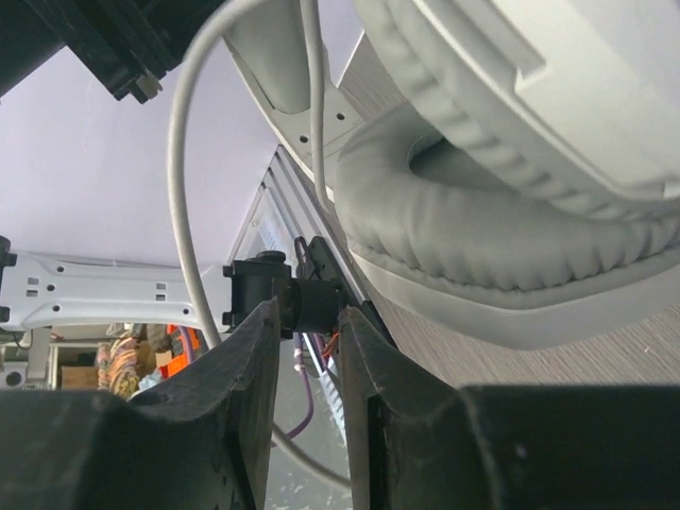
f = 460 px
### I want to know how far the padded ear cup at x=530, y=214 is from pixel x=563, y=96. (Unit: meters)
Straight line: 0.038 m.

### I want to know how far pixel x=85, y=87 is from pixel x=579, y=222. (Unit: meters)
Straight line: 0.634 m.

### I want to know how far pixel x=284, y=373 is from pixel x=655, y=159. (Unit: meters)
Straight line: 0.604 m.

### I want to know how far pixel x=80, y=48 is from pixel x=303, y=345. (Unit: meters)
Straight line: 0.505 m.

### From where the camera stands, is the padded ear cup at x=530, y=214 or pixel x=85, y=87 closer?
The nearer one is the padded ear cup at x=530, y=214.

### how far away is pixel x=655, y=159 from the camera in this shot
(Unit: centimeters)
Its depth is about 7.6 cm.

